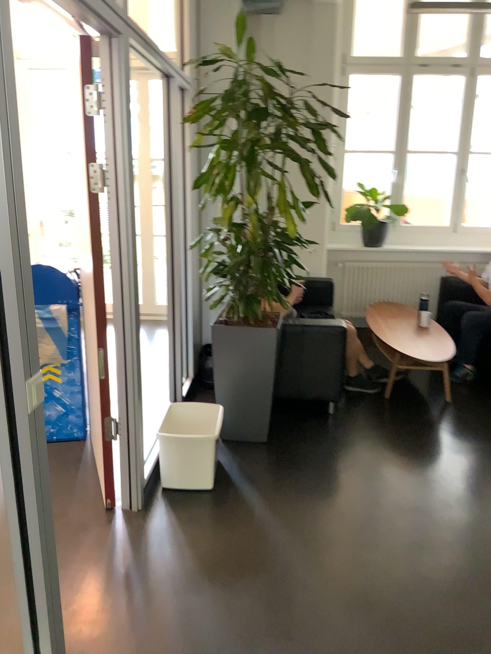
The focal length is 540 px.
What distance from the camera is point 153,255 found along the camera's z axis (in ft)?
10.9

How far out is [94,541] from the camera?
239 cm

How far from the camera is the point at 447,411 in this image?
3830 mm

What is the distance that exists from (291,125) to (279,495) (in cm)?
195

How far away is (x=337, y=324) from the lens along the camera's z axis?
3584 mm

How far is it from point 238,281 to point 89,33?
1437 mm

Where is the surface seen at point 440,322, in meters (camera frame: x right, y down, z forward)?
(1.71, 0.02, 4.78)

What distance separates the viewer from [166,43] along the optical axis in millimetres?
3398

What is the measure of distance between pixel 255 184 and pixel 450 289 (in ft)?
8.69

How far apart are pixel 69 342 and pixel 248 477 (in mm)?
1279

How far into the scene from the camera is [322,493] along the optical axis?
2.82m

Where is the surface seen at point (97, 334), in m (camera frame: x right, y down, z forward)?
(-0.67, 0.07, 2.46)

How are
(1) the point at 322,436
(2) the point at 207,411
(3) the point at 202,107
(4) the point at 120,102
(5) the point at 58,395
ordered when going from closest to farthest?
(4) the point at 120,102 → (3) the point at 202,107 → (2) the point at 207,411 → (5) the point at 58,395 → (1) the point at 322,436

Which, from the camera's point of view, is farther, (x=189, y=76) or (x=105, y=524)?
(x=189, y=76)

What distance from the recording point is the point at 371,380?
13.9 ft

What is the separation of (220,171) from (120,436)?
145 cm

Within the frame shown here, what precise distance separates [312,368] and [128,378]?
1.50 m

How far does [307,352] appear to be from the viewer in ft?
11.7

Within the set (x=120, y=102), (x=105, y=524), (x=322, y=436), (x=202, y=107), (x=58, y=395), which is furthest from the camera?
(x=322, y=436)

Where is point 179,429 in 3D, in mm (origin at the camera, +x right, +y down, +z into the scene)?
(-338, 565, 2811)

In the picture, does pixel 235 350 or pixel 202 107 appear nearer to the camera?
pixel 202 107

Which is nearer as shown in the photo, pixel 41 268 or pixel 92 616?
pixel 92 616

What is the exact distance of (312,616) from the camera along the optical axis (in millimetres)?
2012
